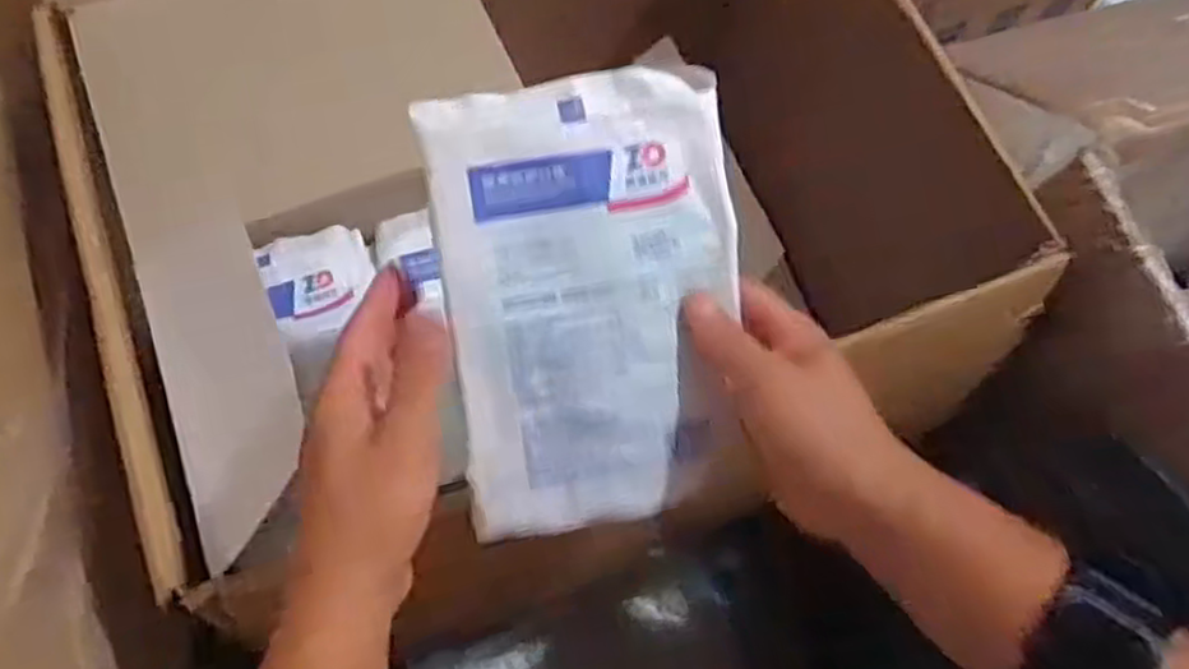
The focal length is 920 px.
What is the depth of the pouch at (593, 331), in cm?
40.0
